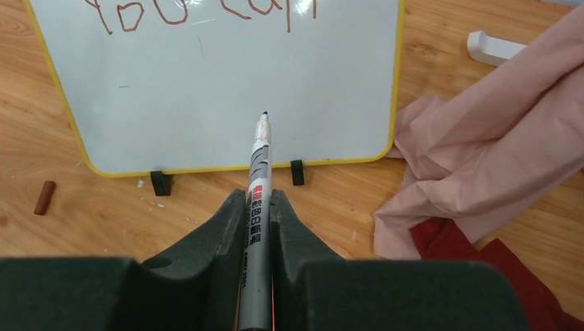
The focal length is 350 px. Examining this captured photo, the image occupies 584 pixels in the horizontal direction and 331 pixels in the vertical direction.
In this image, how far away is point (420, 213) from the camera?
14.38 inches

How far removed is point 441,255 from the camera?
0.361 meters

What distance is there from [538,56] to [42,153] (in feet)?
1.743

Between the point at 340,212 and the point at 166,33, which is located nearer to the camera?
the point at 166,33

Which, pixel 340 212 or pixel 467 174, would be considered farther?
pixel 340 212

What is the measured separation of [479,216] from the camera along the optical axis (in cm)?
37.4

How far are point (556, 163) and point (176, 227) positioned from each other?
0.354 metres

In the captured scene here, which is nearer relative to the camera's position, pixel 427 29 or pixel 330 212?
pixel 330 212

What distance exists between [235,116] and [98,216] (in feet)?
0.695

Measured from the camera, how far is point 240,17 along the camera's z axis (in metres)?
0.316

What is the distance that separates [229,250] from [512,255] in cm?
35.3

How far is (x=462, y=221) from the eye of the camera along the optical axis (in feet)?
1.226

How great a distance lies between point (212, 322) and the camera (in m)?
0.067

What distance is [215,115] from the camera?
1.189 feet

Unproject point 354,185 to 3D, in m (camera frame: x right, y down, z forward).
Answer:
(0.073, 0.023, 0.417)

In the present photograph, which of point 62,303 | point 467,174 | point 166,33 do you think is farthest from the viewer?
point 166,33

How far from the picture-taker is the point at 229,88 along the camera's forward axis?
0.349m

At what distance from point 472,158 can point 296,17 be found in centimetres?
19.9

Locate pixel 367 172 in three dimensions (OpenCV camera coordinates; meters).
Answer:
(0.089, 0.007, 0.422)

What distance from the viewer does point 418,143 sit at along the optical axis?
0.342 metres

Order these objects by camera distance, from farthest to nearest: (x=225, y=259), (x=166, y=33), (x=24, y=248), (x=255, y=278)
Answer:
1. (x=24, y=248)
2. (x=166, y=33)
3. (x=255, y=278)
4. (x=225, y=259)

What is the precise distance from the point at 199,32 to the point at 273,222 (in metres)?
0.270

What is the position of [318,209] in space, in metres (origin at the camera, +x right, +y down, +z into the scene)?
(0.029, 0.050, 0.407)
